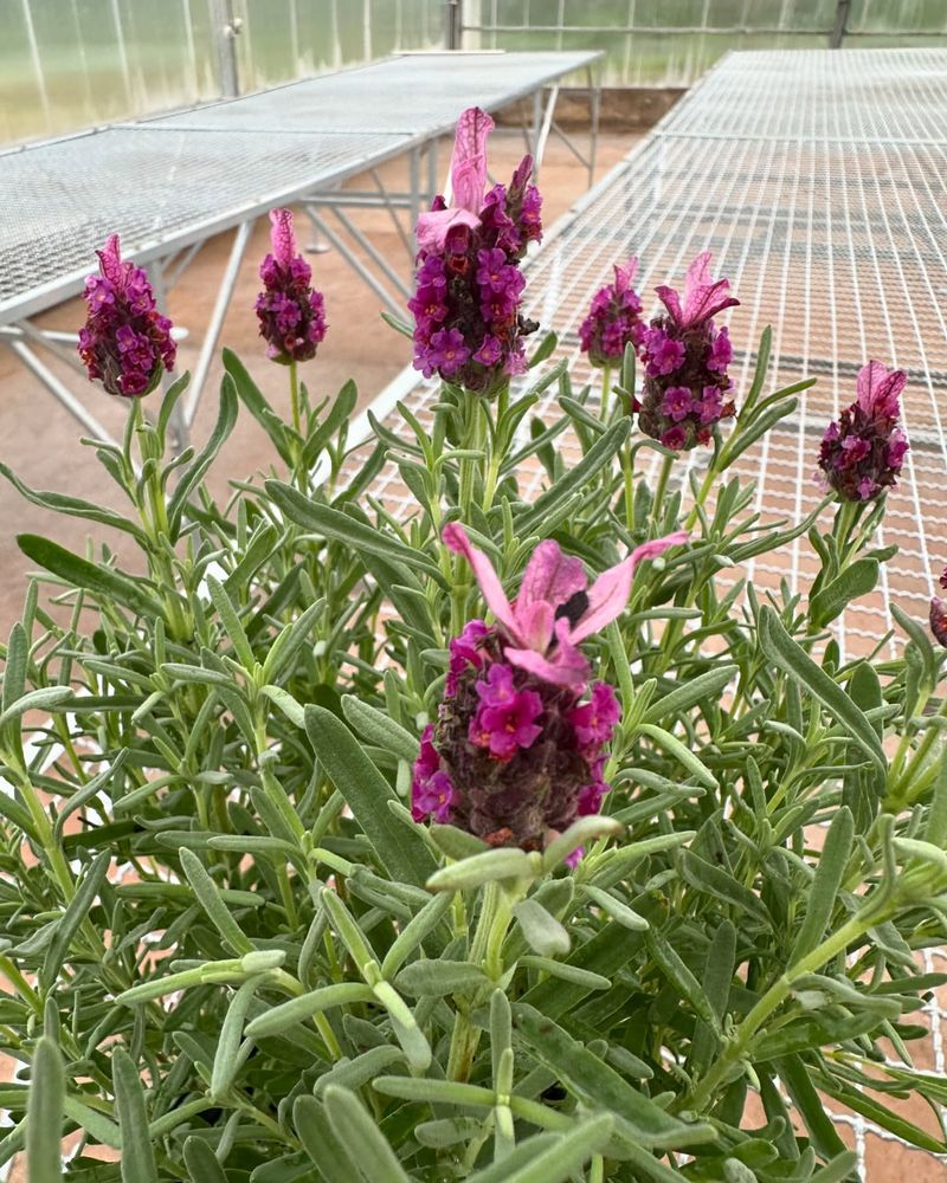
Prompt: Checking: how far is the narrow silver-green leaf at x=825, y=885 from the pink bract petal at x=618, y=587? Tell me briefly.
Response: Approximately 2.8 inches.

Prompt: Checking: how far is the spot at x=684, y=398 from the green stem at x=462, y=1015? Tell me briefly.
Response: Approximately 5.3 inches.

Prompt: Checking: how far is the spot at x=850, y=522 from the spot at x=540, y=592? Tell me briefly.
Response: Approximately 5.3 inches.

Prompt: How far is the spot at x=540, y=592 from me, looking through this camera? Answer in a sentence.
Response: The depth is 5.9 inches.

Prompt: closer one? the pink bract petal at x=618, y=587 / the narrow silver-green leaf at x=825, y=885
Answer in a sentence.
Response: It looks like the pink bract petal is nearer.

